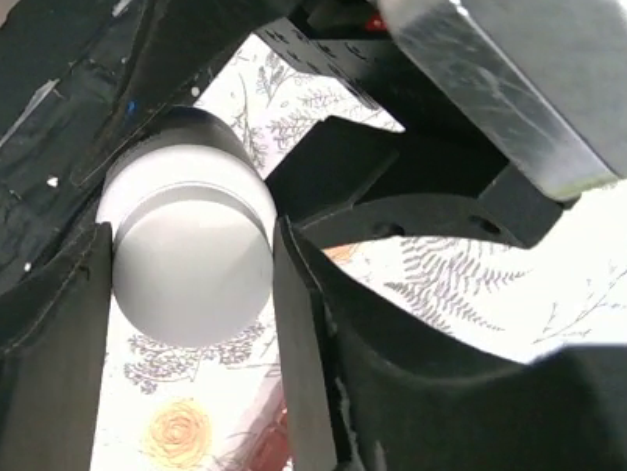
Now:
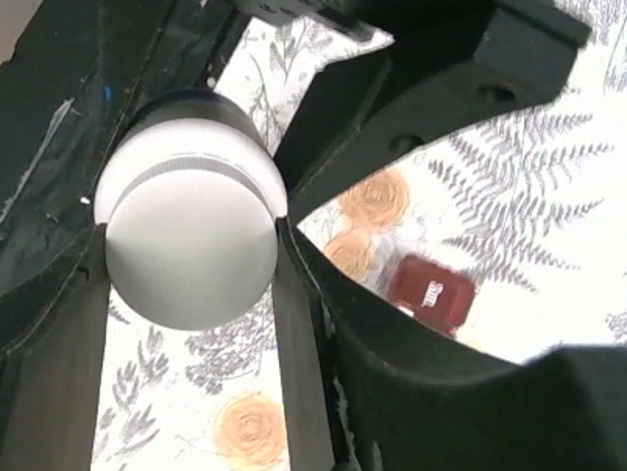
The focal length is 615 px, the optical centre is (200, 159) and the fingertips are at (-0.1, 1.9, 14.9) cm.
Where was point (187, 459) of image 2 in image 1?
[111, 452]
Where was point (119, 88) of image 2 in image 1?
[143, 106]
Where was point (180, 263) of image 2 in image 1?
[181, 278]
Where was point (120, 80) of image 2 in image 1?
[147, 100]
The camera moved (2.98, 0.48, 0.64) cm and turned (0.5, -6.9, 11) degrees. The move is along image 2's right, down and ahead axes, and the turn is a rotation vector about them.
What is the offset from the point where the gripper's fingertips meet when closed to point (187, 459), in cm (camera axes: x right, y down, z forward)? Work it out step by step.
Same point in image 1: (111, 452)
Lens distortion: small
With the camera's turn undone = (111, 452) rotated by (-0.5, 6.9, -11) degrees = (243, 462)
Parallax in x = 243 - 187 = 56 px
Pixels from centre = 243 - 200 = 43 px
Depth = (focal length * move right - pixels from centre * move ahead) / parallax = (615 * 2.98 - 43 * 0.64) / 56 = (1832.7 - 27.52) / 56 = 1805.18 / 56 = 32.2 cm
Right of the camera ~ -0.6 cm
Down from the camera ~ 15.8 cm
Offset = (right, down, depth) - fingertips = (-0.6, 15.8, 32.2) - (-0.1, 1.9, 14.9) = (-0.5, 13.9, 17.3) cm
Would closing now pinch that exact spot? no
